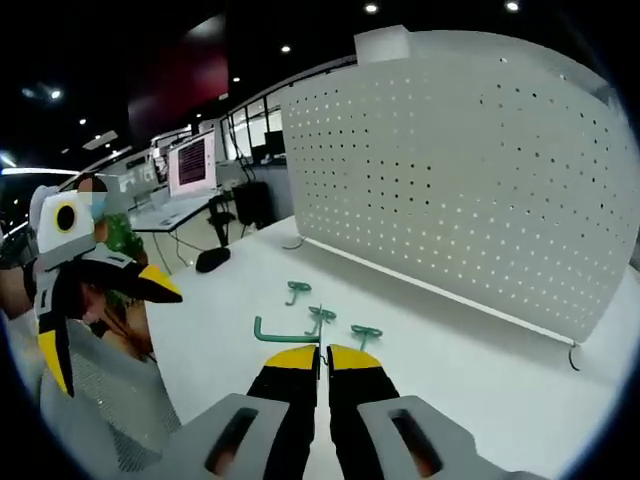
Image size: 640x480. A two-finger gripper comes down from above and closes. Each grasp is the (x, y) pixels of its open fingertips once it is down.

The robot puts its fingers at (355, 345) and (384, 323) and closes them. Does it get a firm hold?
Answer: Yes

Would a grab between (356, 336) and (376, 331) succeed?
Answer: No

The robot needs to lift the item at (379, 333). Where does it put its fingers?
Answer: [[357, 318], [376, 351]]

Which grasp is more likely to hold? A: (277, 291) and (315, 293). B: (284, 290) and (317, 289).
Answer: B

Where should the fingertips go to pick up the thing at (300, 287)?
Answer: [[282, 287], [319, 289]]

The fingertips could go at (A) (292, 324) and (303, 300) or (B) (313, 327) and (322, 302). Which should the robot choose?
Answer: B

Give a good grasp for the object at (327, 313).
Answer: [[300, 309], [347, 321]]

